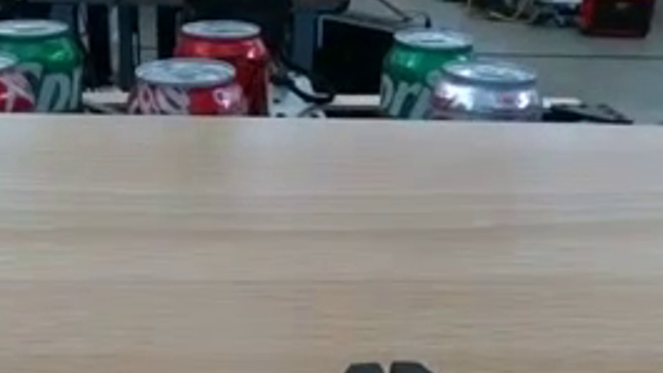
So how far is the point at <501, 136> from the point at <506, 33>? I need it in centimeters. Number only.
506.3

Camera-wise, the point at <506, 33> or the point at <501, 136>, which is closer?
point at <501, 136>

Report the point-to-point distance between the point at <429, 334> and the point at <499, 138>. I need it in centimeters. Number only.
13.3

In this picture, how far from the camera is the point at <151, 239>? I need it in centimeters. Number only.
18.3

